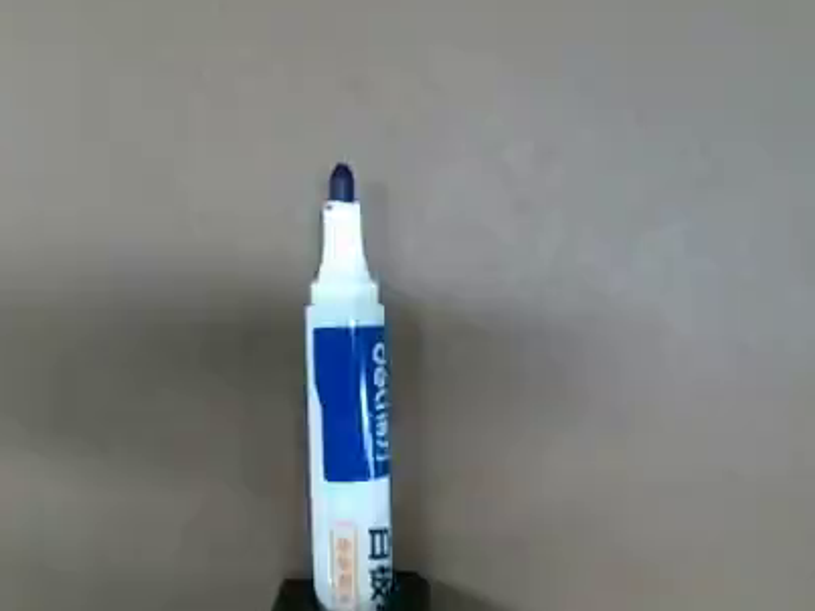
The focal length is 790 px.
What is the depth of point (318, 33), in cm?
15.0
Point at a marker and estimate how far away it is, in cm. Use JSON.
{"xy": [348, 367], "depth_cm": 13.8}
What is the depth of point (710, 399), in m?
0.152
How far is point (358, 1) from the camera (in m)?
0.150
